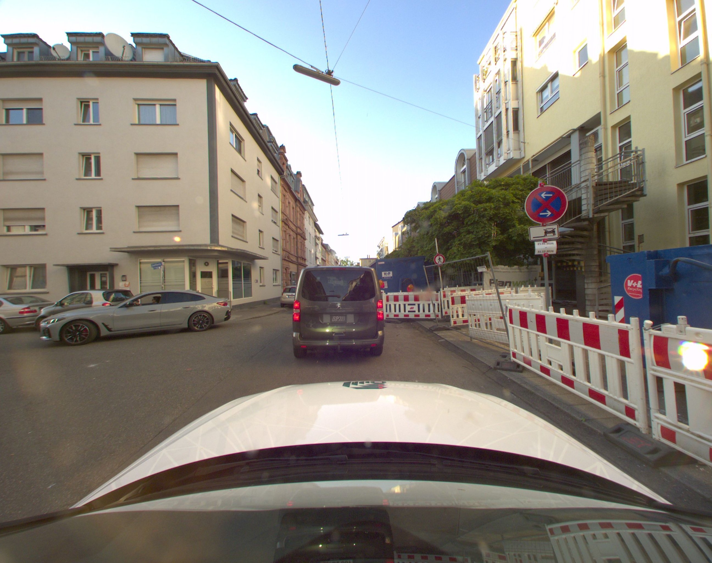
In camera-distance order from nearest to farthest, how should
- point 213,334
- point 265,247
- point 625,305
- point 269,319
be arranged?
1. point 625,305
2. point 213,334
3. point 269,319
4. point 265,247

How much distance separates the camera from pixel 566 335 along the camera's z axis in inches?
125

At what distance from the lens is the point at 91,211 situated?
13835 mm

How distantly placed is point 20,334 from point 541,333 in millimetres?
16422

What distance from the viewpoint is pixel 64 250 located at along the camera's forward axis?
13449mm

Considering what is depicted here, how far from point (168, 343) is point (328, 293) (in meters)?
5.37

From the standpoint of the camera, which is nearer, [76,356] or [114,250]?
[76,356]

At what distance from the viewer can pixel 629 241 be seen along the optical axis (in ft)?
31.5

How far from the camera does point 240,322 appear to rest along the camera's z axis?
37.4 ft

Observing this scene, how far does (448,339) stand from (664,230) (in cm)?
804

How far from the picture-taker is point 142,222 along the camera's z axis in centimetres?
1377

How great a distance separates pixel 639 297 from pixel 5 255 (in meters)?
23.7

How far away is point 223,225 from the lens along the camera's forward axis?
578 inches

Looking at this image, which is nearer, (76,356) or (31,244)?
(76,356)

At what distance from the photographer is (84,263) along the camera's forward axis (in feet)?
44.2

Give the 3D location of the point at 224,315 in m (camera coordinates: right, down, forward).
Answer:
(-4.93, 1.25, 9.59)

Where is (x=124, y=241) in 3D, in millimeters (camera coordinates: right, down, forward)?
(-12048, -1923, 13589)

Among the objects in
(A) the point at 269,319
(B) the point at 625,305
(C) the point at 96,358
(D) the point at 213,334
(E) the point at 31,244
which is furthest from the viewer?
(E) the point at 31,244

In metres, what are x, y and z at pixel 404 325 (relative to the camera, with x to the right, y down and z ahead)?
(1.62, 1.66, 9.87)

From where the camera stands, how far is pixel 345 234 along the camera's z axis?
3253cm

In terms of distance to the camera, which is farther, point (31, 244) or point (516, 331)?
point (31, 244)

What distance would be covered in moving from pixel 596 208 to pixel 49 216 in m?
23.3

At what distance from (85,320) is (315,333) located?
7513 mm
